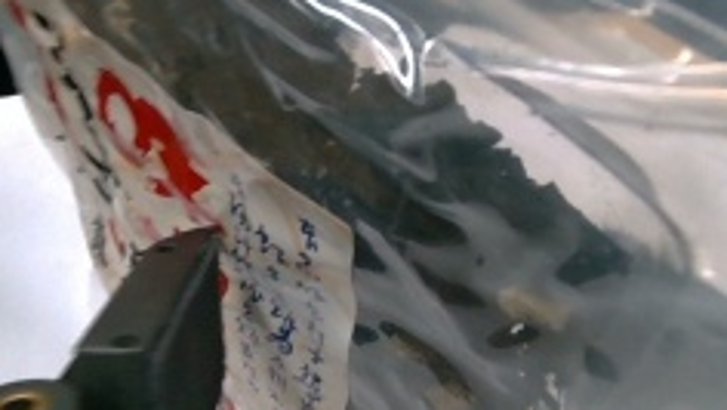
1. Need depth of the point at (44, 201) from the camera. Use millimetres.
391 mm
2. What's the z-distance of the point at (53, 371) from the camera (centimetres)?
29.1 cm
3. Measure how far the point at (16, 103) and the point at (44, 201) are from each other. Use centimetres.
13.7 cm
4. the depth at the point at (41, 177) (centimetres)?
41.0 cm
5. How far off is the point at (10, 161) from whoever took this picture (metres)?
0.426 m
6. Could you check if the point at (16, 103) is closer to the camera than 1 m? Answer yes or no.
Yes
